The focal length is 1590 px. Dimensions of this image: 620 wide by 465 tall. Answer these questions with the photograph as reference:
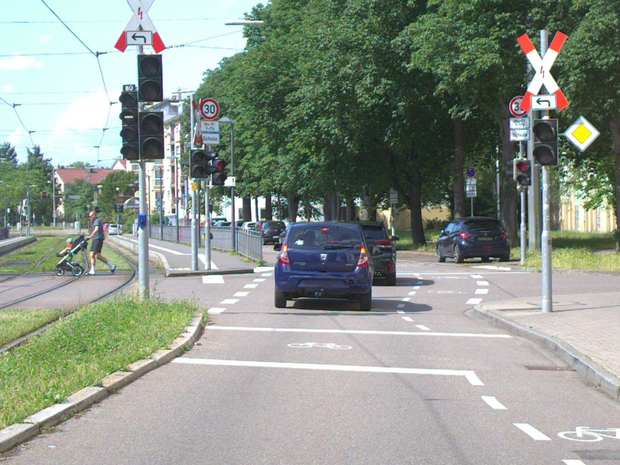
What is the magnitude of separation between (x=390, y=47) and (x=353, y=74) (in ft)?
35.7

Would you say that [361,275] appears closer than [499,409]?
No

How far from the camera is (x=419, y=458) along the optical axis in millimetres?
10322

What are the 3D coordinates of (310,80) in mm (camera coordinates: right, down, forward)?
(33, -6604, 69734)

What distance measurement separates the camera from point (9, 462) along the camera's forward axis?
381 inches

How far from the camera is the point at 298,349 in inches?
716

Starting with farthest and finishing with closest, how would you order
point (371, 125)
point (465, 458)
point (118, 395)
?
point (371, 125), point (118, 395), point (465, 458)

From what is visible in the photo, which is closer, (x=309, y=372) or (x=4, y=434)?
(x=4, y=434)

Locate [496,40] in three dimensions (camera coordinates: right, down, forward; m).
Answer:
(5.22, -5.36, 44.60)

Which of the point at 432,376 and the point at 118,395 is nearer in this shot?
the point at 118,395

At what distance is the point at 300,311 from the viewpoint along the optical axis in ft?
83.8

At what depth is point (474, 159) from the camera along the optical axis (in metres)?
66.0

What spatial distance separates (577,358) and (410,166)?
57656 millimetres

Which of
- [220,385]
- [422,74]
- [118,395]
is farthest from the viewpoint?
[422,74]

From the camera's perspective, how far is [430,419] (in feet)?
40.2

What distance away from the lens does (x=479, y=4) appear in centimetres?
4521

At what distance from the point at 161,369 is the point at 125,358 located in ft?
1.32

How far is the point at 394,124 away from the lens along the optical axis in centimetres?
6741

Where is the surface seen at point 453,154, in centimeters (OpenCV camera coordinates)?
(599, -323, 6622)

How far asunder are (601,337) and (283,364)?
5320 mm

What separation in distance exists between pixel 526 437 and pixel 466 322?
12980 millimetres

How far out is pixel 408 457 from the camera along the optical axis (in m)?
10.3

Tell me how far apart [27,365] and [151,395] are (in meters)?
2.29
